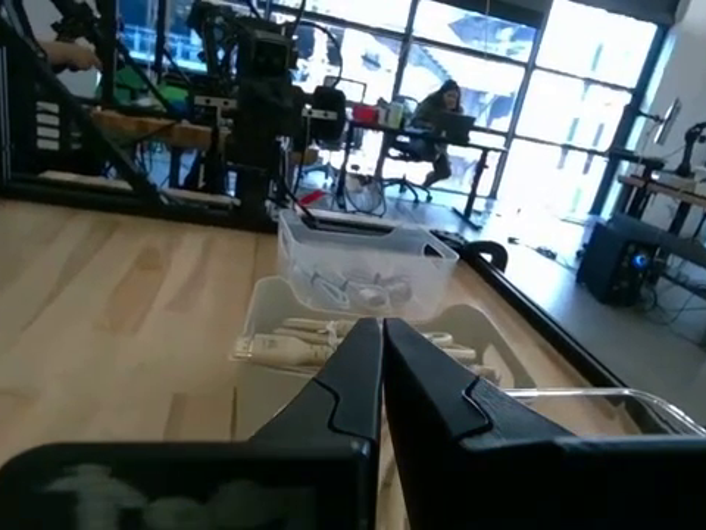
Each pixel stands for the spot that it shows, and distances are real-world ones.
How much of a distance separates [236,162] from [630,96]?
196.83 inches

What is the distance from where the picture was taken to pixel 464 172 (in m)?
4.716

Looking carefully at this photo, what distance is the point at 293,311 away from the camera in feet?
1.321

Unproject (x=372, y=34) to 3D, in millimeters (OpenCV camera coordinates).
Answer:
(176, -2053, 4266)

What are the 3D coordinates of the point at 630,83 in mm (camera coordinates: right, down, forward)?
(2628, -1722, 4542)

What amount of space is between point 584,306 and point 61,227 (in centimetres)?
328.2

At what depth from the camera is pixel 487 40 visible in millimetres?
4376

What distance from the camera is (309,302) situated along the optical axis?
1.657ft

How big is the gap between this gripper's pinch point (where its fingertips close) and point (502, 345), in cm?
28.6

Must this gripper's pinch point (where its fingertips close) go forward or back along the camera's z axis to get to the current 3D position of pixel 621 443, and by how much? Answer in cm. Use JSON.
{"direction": "back", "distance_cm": 7.3}

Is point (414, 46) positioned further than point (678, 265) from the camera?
Yes

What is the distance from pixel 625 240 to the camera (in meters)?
3.204

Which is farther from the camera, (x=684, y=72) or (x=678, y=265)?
(x=684, y=72)

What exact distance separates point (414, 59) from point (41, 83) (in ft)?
13.843

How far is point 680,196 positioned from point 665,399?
1.516 meters

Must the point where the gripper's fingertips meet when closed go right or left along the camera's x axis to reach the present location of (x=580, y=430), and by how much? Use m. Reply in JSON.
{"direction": "right", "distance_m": 0.187}

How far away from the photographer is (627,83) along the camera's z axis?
4540mm

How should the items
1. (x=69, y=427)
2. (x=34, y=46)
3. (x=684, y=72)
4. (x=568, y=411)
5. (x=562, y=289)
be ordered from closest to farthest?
(x=69, y=427) < (x=568, y=411) < (x=34, y=46) < (x=562, y=289) < (x=684, y=72)

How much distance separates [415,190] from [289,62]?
4.071 meters

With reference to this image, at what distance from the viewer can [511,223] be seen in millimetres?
4750

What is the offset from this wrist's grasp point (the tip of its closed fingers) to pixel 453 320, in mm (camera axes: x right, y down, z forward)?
(78, 30, 307)

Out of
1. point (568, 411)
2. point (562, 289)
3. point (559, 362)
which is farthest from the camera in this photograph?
point (562, 289)

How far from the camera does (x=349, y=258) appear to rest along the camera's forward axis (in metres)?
0.504

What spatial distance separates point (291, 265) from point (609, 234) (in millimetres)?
3431

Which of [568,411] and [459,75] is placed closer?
[568,411]

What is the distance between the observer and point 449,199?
4.793m

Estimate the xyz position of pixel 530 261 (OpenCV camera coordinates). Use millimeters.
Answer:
(1462, -31, 3983)
